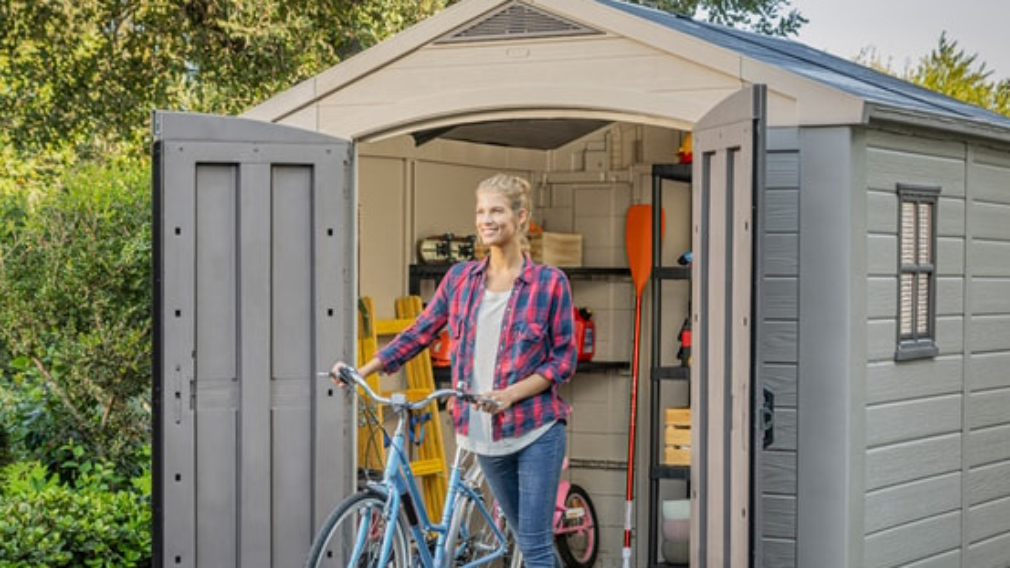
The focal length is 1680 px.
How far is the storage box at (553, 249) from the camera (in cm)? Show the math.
Edges: (529, 247), (582, 250)
Real size ≈ 28.1 cm
Apparent size = √((582 - 529)² + (250 - 247)²) = 53 px
Depth = focal length × real size / apparent size = 1680 × 28.1 / 53 = 890.7 cm
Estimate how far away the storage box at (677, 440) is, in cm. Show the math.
Edges: (678, 407), (676, 466)
Real size ≈ 30.4 cm
Apparent size = √((678 - 676)² + (466 - 407)²) = 59 px
Depth = focal length × real size / apparent size = 1680 × 30.4 / 59 = 865.6 cm
